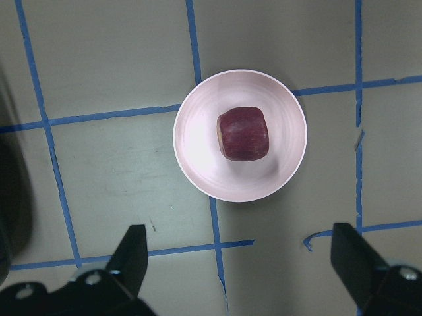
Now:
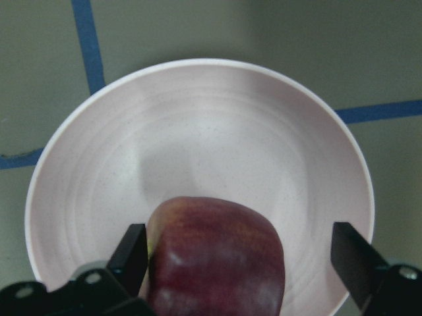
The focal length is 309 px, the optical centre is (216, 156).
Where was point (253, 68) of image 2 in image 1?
[258, 73]
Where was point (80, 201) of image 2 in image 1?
[189, 126]
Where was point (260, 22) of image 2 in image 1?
[261, 56]
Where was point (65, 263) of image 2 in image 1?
[182, 151]
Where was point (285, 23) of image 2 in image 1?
[272, 56]
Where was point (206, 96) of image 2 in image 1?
[240, 84]
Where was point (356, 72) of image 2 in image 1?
[302, 75]
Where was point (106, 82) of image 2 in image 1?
[201, 79]
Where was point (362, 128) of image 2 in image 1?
[306, 99]
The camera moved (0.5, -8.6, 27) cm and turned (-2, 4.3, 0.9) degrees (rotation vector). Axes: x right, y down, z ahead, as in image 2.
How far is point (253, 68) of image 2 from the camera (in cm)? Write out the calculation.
Same point in image 1: (258, 73)
Lens distortion: small
With the camera's turn undone = (258, 73) rotated by (2, -4.3, -0.9) degrees = (233, 61)
Shift in x = 233 - 253 = -20 px
Pixels from centre = 233 - 216 = 17 px
Depth = (focal length * move right - pixels from centre * move ahead) / shift = (309 * 0.5 - 17 * 27) / (-20) = (154.5 - 459) / (-20) = -304.5 / (-20) = 15.2 cm
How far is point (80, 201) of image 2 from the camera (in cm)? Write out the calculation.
Same point in image 1: (189, 126)
Lens distortion: small
With the camera's turn undone = (189, 126) rotated by (2, -4.3, -0.9) degrees = (165, 115)
Shift in y = 115 - 201 = -86 px
Pixels from centre = 115 - 156 = -41 px
Depth = (focal length * move down - pixels from centre * move ahead) / shift = (309 * (-8.6) - (-41) * 27) / (-86) = (-2657.4 - (-1107)) / (-86) = -1550.4 / (-86) = 18.0 cm
